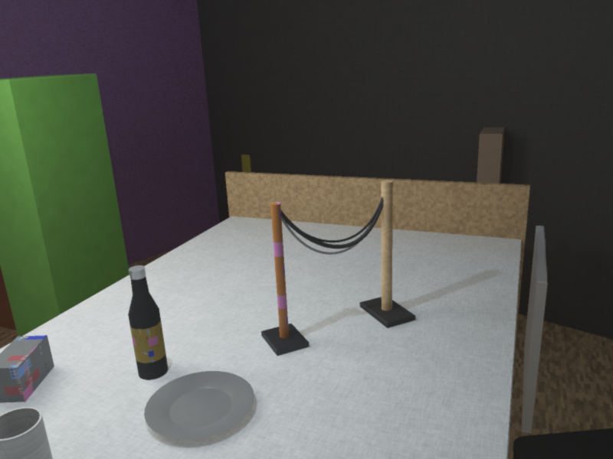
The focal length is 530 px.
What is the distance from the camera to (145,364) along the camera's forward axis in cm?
104.6

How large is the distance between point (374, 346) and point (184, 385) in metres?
0.404

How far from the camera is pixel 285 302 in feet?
3.725

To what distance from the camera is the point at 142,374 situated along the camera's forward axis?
1056mm

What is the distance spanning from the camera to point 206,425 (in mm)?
912

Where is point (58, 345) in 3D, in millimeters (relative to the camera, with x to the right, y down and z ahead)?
(-568, 266, 1205)

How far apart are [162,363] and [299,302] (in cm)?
40.9

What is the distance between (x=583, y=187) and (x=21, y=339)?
249.7 cm

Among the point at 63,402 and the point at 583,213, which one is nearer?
the point at 63,402

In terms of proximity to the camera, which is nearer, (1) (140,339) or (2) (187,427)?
(2) (187,427)

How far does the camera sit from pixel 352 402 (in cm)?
95.9

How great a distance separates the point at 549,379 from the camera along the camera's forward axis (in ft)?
7.860

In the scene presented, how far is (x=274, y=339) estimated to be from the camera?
1.158 meters

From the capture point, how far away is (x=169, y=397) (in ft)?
3.233

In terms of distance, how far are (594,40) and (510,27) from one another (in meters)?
0.394

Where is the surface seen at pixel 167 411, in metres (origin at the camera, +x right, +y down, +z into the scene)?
(-0.252, 0.330, 0.952)

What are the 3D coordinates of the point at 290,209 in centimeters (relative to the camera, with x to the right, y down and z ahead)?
(-6.0, -7.8, 201.0)

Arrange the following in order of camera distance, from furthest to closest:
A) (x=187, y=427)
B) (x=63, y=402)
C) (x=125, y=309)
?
1. (x=125, y=309)
2. (x=63, y=402)
3. (x=187, y=427)

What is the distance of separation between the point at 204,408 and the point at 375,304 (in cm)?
50.9

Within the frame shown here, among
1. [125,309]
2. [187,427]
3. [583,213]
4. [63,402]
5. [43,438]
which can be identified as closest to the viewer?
[43,438]

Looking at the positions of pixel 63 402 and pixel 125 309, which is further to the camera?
pixel 125 309

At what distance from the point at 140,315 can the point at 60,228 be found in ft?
3.859

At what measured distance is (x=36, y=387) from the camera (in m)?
1.047
